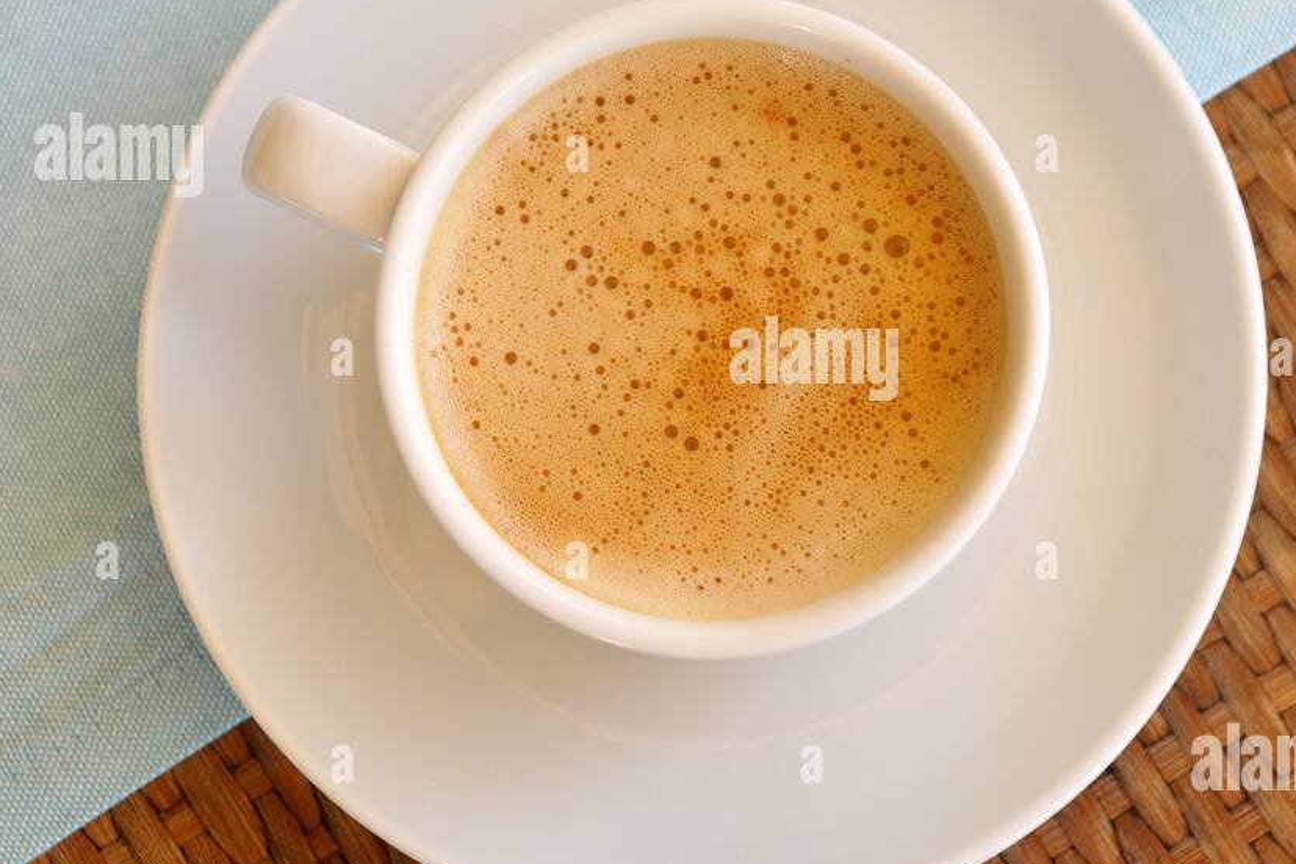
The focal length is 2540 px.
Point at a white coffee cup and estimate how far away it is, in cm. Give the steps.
Location: (426, 177)
Endpoints: (249, 146), (1030, 428)
Apparent size = √((1030 − 249)² + (428 − 146)²) = 830 px
Actual size ≈ 10.7 cm
Depth = focal length × actual size ÷ apparent size = 2540 × 10.7 ÷ 830 = 32.7 cm
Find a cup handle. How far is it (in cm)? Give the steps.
Location: (327, 166)
Endpoints: (252, 132), (395, 202)
Apparent size = √((395 − 252)² + (202 − 132)²) = 159 px
Actual size ≈ 2.0 cm
Depth = focal length × actual size ÷ apparent size = 2540 × 2.0 ÷ 159 = 31.9 cm
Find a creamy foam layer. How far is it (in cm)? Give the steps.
Location: (670, 304)
Endpoints: (439, 437), (983, 218)
Apparent size = √((983 − 439)² + (437 − 218)²) = 586 px
Actual size ≈ 7.9 cm
Depth = focal length × actual size ÷ apparent size = 2540 × 7.9 ÷ 586 = 34.2 cm
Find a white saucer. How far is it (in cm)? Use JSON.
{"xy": [711, 734], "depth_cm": 34.9}
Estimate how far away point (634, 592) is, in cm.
33.7
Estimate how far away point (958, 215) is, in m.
0.340
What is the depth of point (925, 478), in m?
0.340
